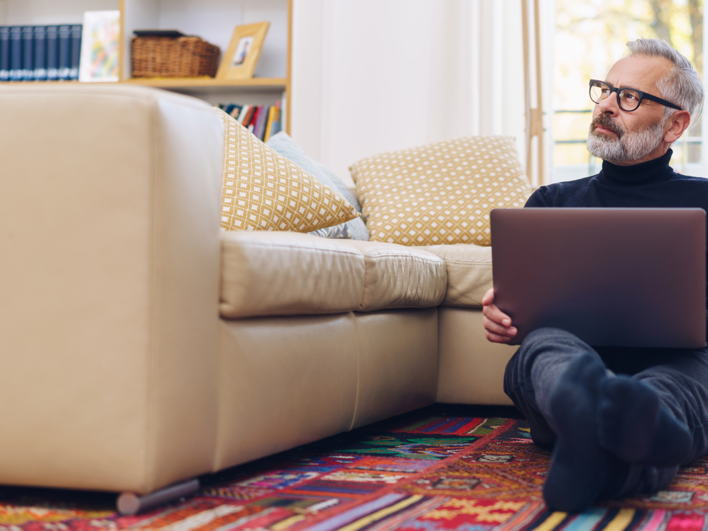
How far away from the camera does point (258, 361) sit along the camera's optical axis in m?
1.11

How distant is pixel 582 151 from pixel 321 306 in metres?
2.42

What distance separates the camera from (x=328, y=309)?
1.28 meters

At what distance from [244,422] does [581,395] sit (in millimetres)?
466

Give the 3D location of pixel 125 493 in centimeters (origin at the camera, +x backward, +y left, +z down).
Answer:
(-95, 27, 27)

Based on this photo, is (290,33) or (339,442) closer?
(339,442)

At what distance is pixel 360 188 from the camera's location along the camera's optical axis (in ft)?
7.61

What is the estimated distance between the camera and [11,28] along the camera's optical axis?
3.46 meters

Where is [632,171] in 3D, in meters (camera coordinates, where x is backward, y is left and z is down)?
(-1.49, -0.54, -0.18)

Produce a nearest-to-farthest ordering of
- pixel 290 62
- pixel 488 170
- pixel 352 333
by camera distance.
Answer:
pixel 352 333 < pixel 488 170 < pixel 290 62

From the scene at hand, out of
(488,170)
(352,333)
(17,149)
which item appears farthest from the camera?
(488,170)

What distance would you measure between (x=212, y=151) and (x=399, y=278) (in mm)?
562

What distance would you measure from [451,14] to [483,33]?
0.16m

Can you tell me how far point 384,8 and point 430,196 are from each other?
4.73 feet

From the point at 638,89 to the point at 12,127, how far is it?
1.10 m

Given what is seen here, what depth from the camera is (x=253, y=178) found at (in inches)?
62.7

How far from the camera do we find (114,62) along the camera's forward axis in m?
3.39

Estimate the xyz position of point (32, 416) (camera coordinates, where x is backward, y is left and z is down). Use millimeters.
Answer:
(-966, 380, 178)

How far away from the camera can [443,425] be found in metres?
1.67

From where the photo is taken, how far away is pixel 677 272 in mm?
1055

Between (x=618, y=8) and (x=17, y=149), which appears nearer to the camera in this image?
(x=17, y=149)

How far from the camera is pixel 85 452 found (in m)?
0.95
